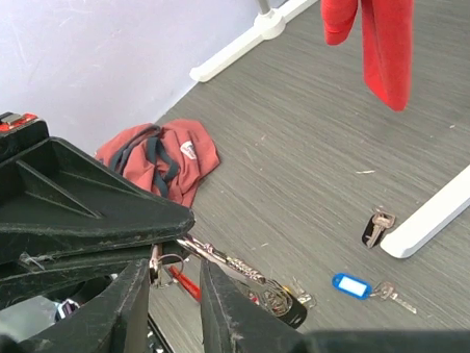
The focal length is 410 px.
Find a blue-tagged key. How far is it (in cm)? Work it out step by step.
Pixel: (345, 282)
Edges: (333, 277), (369, 293)
Size in the image = √((369 − 333)² + (293 − 277)²) = 39 px
Actual size ≈ 4.6 cm
Distance = focal length × actual size ÷ size in the image = 410 × 4.6 ÷ 39 = 48.4 cm
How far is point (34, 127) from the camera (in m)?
0.182
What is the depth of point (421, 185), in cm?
52.3
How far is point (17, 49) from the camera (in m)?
0.713
